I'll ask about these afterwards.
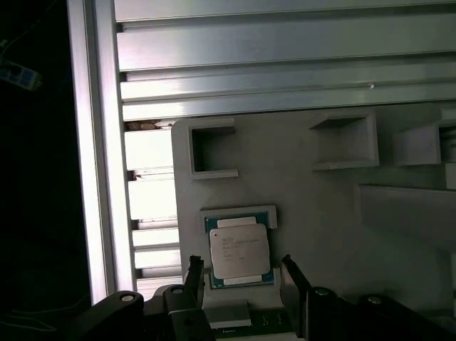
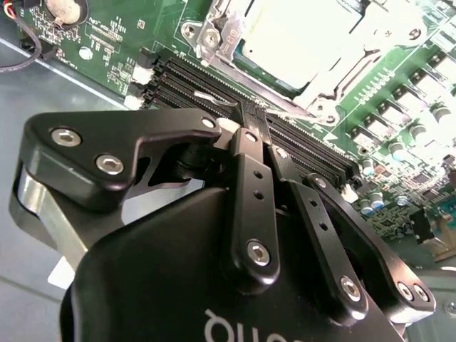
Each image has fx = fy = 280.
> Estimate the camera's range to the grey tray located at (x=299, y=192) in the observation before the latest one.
0.221 metres
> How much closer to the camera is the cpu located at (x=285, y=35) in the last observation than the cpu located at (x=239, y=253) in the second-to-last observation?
0.068 metres
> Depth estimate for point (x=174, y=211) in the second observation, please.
0.078 metres
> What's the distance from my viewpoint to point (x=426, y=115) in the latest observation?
0.157 metres
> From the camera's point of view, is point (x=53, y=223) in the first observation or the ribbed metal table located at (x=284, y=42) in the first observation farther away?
point (x=53, y=223) in the first observation
